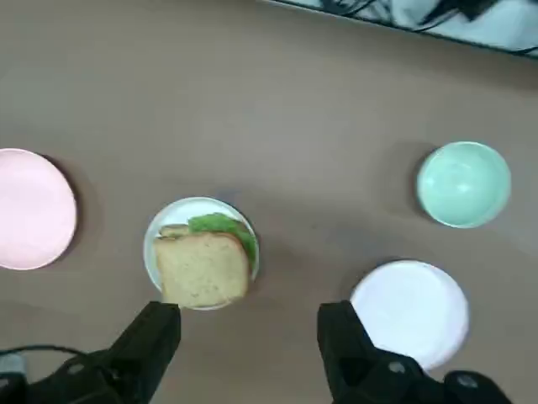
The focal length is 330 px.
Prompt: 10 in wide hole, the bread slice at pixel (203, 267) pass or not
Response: yep

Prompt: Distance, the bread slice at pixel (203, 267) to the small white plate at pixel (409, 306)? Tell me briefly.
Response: I'd say 13.1 in.

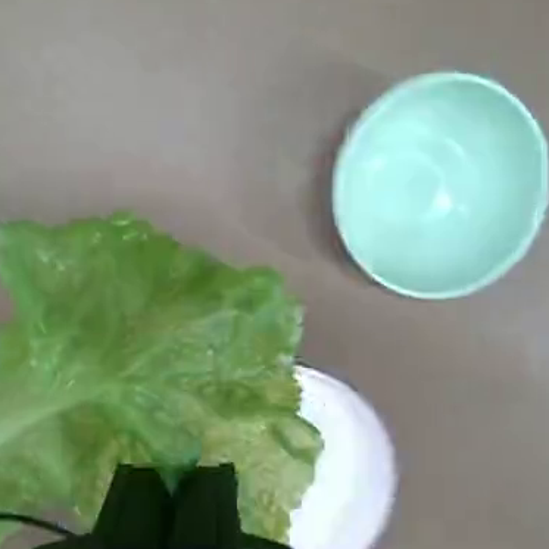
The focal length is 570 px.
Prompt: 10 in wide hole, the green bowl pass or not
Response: yep

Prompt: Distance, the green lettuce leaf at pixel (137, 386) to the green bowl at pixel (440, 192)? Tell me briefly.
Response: I'd say 11.1 in.

